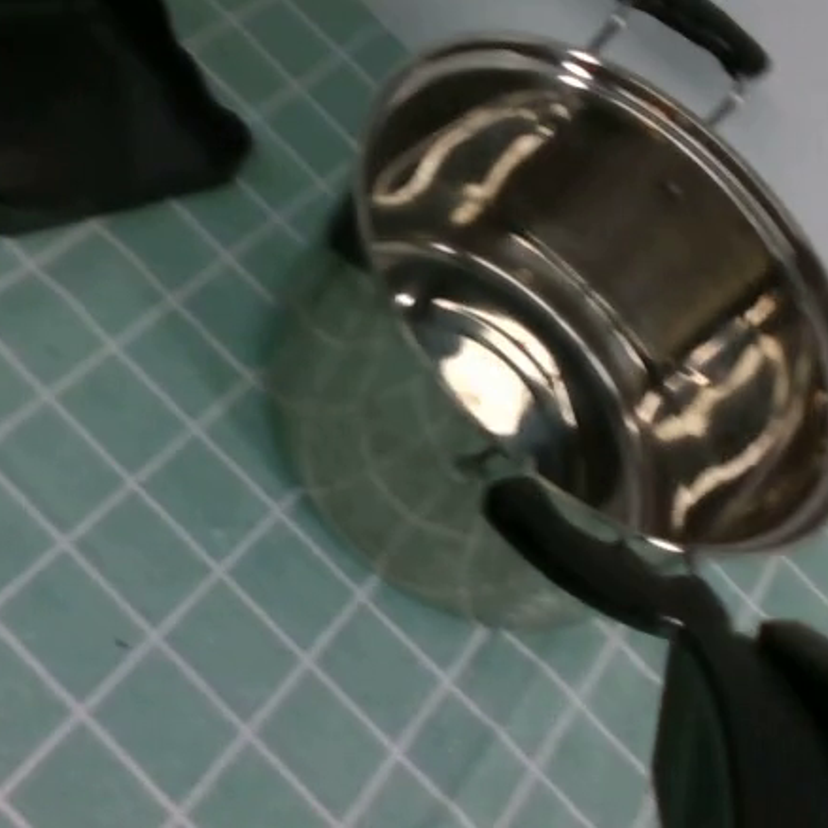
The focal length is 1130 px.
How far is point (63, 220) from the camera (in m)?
0.492
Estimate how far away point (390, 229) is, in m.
0.540
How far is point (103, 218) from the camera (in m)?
0.508
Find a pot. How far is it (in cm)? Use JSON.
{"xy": [564, 293], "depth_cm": 56.9}
